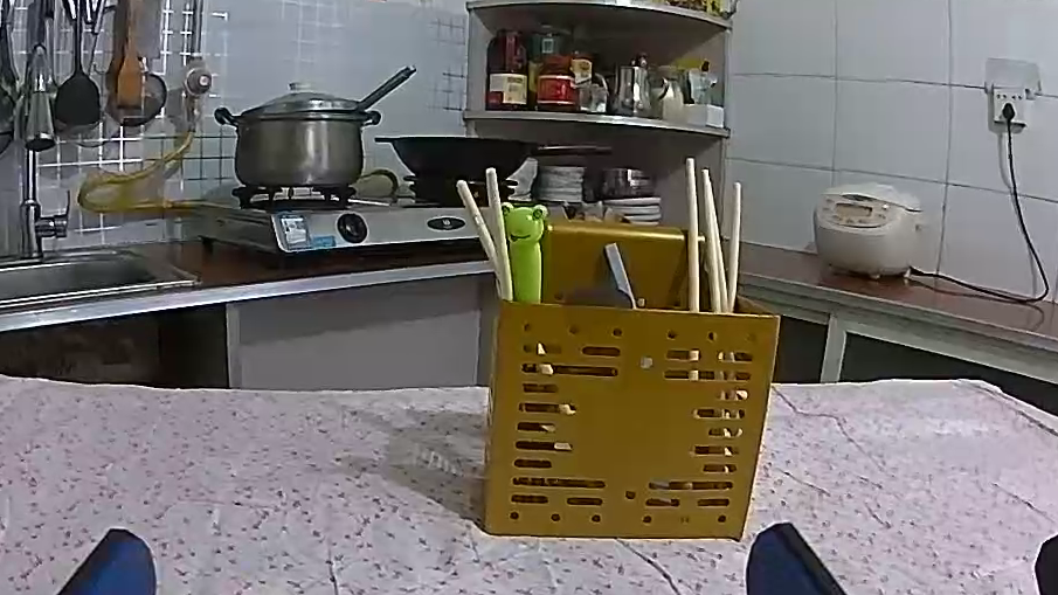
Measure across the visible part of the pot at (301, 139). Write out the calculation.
Actual size: about 17.6 cm
Opposite edges: (314, 93), (328, 189)
Apparent size = sqrt((328 - 314)^2 + (189 - 93)^2) = 97 px
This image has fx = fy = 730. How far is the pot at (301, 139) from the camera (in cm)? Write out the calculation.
Distance from the camera = focal length * actual size / apparent size = 730 * 17.6 / 97 = 132.5 cm
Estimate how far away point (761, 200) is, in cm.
184.2
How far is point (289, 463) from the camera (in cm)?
44.3
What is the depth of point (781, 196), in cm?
179.4
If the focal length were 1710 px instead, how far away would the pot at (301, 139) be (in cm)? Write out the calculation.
Distance from the camera = focal length * actual size / apparent size = 1710 * 17.6 / 97 = 310.3 cm
